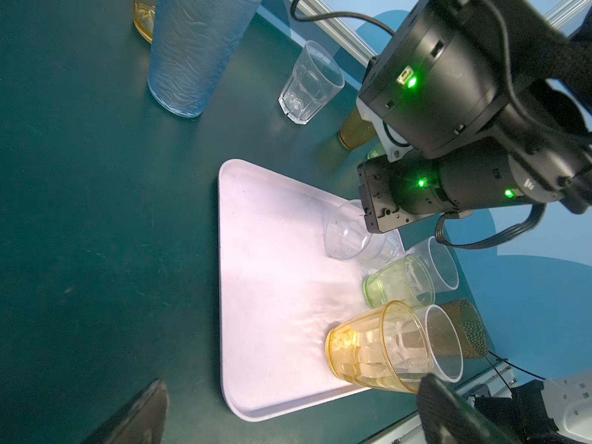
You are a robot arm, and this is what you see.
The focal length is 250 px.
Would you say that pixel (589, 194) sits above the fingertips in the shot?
yes
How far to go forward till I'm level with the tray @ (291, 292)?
approximately 17.7 cm
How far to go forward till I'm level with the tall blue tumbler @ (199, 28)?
approximately 20.6 cm
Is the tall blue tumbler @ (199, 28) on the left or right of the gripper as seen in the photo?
left
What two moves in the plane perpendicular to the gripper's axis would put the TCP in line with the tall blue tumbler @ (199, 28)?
7.6 cm left, 14.6 cm up
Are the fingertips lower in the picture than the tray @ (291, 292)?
yes
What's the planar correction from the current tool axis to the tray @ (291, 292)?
0.1 cm right, 9.3 cm down
